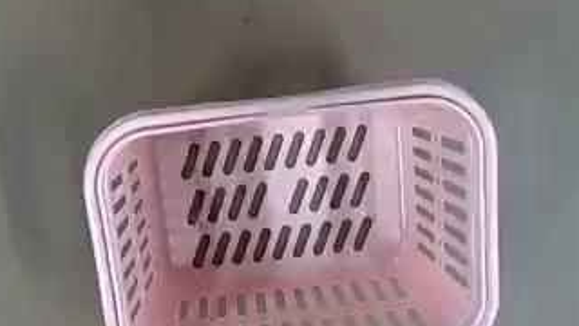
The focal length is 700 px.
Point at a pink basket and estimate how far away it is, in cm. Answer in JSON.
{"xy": [304, 236], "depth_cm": 63.0}
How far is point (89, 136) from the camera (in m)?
0.614
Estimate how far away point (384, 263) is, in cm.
62.8
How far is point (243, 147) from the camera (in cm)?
61.1
